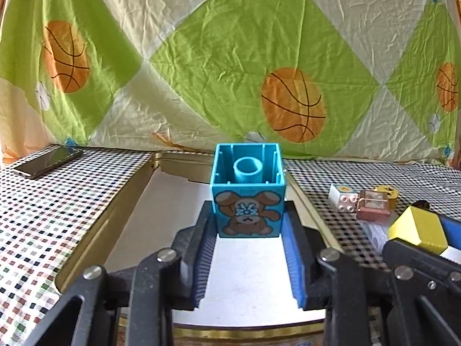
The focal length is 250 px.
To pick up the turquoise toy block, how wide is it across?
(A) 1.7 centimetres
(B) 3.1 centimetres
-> (B) 3.1 centimetres
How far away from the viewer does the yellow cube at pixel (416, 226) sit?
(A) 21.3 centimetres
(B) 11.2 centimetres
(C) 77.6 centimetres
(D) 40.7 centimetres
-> (B) 11.2 centimetres
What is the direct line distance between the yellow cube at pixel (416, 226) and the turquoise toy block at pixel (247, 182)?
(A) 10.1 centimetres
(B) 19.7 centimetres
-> (A) 10.1 centimetres
